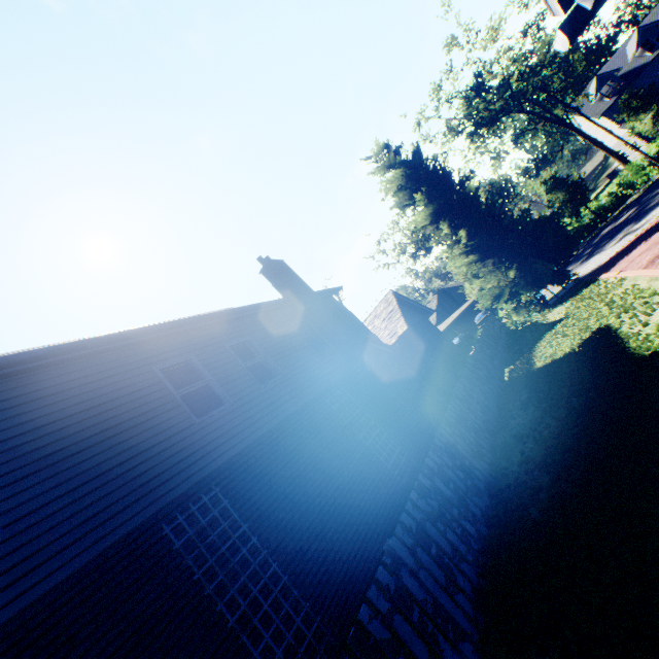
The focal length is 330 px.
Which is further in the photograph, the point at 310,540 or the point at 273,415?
the point at 273,415

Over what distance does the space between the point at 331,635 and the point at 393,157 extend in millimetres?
22283

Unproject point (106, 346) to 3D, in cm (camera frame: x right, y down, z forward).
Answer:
(-448, 34, 662)

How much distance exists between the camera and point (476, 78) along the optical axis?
2955cm

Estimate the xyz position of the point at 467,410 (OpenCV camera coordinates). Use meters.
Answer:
(2.98, 1.74, 7.09)

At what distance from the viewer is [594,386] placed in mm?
5422

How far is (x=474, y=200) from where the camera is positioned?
17.8m

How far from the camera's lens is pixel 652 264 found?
8727 mm

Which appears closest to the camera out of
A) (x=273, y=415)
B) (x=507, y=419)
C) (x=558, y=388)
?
(x=558, y=388)

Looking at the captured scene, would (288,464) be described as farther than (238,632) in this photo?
Yes

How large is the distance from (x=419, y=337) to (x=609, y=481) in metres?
14.0

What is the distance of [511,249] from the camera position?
698 inches

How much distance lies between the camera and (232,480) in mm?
6258

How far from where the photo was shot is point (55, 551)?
4273 mm

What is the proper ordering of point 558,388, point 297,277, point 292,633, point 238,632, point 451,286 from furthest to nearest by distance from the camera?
point 451,286 → point 297,277 → point 558,388 → point 292,633 → point 238,632

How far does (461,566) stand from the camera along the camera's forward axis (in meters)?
3.83

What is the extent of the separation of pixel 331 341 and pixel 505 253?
12.5 m

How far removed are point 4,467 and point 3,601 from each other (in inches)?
64.9

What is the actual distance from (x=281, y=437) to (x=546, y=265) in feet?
53.9

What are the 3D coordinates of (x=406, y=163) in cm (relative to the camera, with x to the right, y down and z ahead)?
(455, -987, 1956)

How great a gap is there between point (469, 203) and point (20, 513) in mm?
20767

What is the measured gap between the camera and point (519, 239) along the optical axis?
682 inches

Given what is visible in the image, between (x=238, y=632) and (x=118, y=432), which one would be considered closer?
(x=238, y=632)
